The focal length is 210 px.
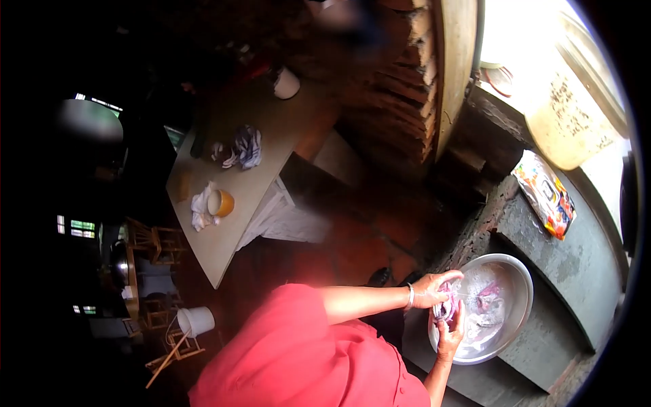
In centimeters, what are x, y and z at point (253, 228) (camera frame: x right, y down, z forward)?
(-25.8, 9.0, 72.3)

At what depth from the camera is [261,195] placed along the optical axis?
1.990 ft

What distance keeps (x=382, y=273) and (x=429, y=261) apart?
0.28 meters

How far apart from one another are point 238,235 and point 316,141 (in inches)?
15.99

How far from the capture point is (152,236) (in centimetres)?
146.5

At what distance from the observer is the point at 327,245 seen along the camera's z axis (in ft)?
4.06

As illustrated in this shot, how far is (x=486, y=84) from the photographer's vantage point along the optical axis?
40.0cm

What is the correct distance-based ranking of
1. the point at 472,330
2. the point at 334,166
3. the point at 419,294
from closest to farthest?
the point at 419,294 → the point at 472,330 → the point at 334,166

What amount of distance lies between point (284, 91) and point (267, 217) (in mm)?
438

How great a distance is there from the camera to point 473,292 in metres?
0.46

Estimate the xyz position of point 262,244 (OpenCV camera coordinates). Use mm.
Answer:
(-451, 295, 1450)

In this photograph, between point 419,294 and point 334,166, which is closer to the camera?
point 419,294

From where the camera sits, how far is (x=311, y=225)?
111.2 centimetres

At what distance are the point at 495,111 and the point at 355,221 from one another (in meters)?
0.89

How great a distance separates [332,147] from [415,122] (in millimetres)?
394

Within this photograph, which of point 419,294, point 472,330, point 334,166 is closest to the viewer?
point 419,294

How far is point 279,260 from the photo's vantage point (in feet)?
4.57

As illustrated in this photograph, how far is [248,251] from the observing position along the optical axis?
4.885 feet

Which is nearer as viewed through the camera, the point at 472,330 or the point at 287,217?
the point at 472,330

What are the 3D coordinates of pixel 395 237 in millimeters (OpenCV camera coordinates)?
(382, 182, 1084)

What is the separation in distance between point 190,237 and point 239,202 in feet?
1.08

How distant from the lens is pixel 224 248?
2.070ft
